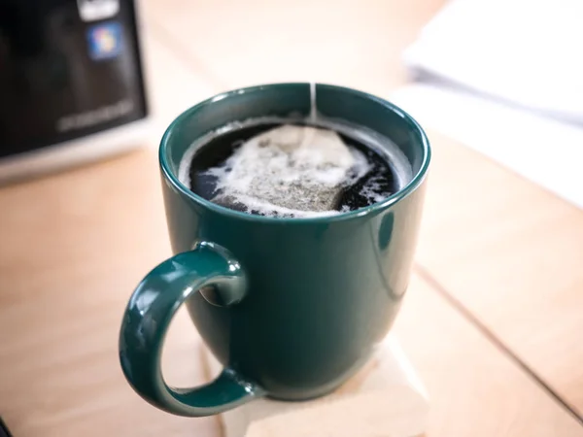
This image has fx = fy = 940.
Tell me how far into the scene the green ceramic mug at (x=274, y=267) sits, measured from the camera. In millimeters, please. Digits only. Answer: 303
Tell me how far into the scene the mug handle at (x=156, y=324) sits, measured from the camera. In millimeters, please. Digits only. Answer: 287
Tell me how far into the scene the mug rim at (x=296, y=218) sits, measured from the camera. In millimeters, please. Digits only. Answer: 295
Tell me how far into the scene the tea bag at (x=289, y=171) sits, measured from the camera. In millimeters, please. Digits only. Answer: 358
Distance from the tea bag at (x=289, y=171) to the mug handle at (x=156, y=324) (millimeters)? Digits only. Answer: 95
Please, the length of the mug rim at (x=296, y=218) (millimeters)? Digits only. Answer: 88
